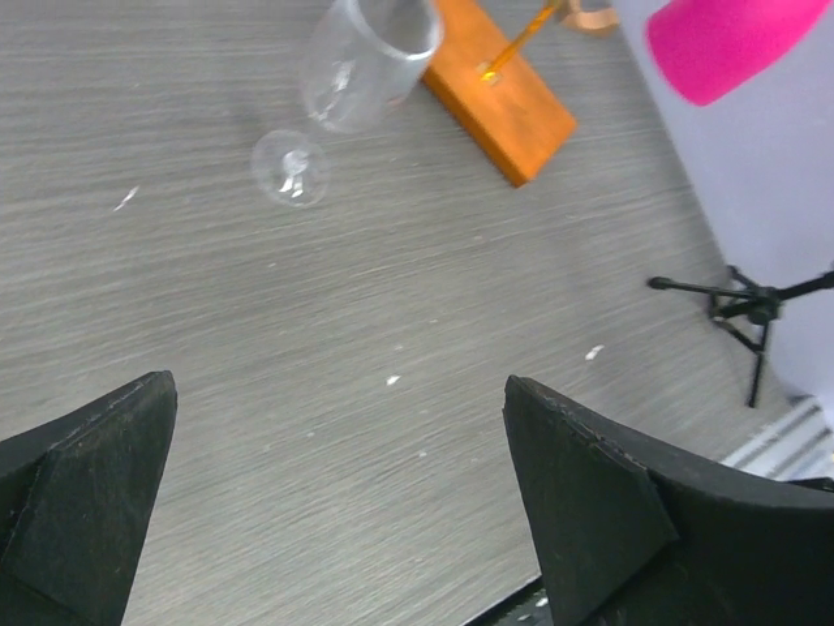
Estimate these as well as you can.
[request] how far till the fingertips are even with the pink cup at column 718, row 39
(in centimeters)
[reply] 31 centimeters
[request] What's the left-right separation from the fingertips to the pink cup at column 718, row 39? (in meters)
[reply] right 0.26 meters
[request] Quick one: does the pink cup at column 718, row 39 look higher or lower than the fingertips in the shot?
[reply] higher
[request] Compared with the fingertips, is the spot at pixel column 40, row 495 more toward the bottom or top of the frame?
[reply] bottom
